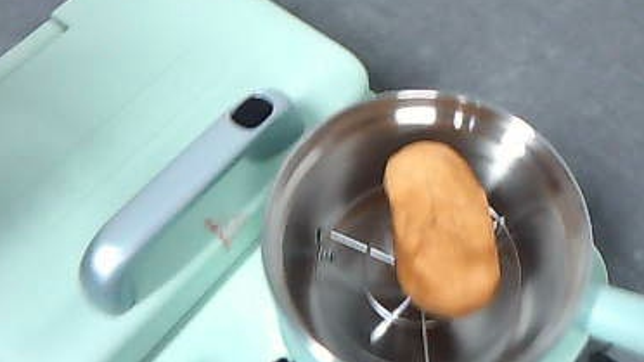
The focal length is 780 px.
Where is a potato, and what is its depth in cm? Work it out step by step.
Pixel: (440, 227)
Edges: (431, 141), (456, 318)
Span in the image = √((456 − 431)² + (318 − 141)²) = 179 px
Actual span ≈ 8.9 cm
Distance = focal length × actual span ÷ span in the image = 780 × 8.9 ÷ 179 = 38.8 cm
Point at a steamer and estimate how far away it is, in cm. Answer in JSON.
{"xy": [326, 250], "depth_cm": 40.6}
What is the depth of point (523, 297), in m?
0.384
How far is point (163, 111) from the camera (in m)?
0.437
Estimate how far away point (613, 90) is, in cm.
59.3
